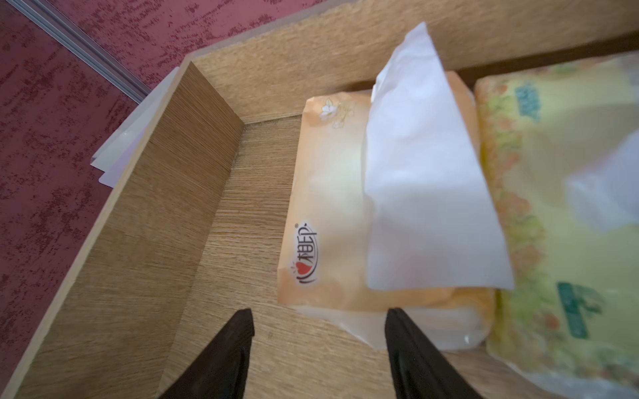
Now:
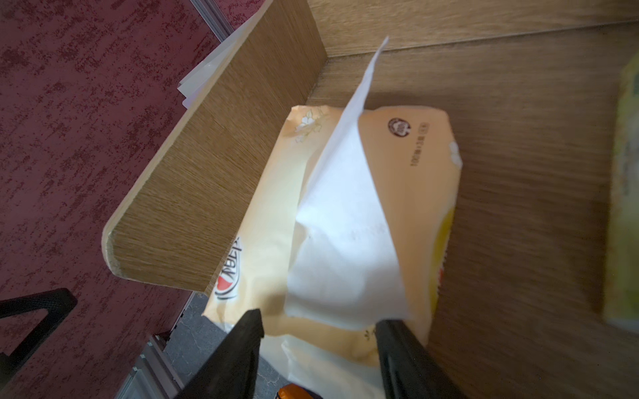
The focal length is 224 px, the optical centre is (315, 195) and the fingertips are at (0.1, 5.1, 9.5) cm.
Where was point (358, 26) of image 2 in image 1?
[264, 99]
